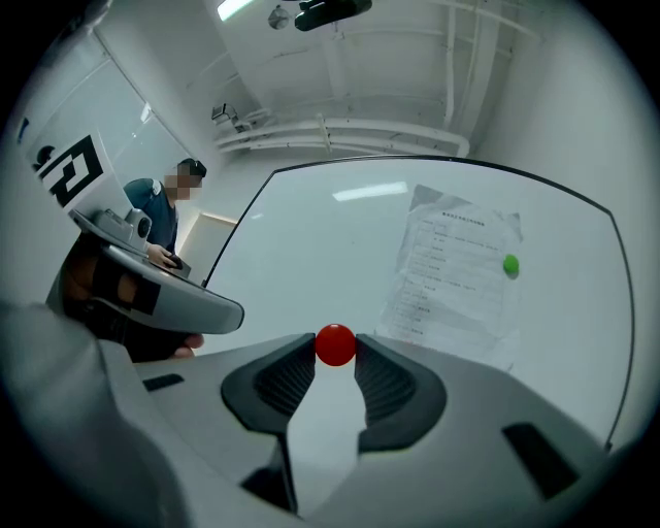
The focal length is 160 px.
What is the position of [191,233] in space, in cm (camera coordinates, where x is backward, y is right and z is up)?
(-194.7, -225.5, 43.8)

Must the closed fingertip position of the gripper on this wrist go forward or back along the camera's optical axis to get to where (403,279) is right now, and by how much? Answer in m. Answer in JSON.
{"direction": "forward", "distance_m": 0.118}

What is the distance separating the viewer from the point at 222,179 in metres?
2.122

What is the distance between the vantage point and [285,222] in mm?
397

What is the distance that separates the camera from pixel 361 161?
392mm

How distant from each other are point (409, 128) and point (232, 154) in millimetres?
2876

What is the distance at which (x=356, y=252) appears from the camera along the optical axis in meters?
0.279

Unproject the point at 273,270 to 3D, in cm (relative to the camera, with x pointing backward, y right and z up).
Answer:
(-33.9, -13.5, -2.2)

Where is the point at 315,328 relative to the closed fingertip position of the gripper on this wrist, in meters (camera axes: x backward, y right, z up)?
(-0.142, -0.024, -0.060)

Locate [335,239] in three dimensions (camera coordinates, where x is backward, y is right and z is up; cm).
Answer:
(-30.9, 0.5, 4.3)

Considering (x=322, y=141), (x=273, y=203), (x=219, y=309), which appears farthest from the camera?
(x=322, y=141)

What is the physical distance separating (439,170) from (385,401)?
41.1 cm

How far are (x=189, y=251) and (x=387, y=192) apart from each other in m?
2.720

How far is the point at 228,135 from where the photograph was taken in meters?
1.769

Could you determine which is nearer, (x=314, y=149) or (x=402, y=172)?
(x=402, y=172)

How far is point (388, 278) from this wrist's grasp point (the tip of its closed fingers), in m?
0.163

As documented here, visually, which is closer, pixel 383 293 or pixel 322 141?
pixel 383 293

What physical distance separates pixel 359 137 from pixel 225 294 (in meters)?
1.728

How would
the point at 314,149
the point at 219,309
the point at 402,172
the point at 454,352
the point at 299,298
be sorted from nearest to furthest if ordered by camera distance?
the point at 219,309 → the point at 454,352 → the point at 299,298 → the point at 402,172 → the point at 314,149

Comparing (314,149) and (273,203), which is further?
(314,149)

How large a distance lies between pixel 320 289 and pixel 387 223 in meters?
0.174

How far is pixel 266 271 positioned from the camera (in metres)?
0.347

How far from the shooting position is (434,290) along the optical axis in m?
0.201

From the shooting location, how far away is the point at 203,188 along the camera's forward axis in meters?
2.022

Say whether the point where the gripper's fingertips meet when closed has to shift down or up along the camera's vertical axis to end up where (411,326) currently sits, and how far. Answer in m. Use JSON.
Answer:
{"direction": "down", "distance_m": 0.039}

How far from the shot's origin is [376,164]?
36.2cm

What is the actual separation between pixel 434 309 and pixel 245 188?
2.360 metres
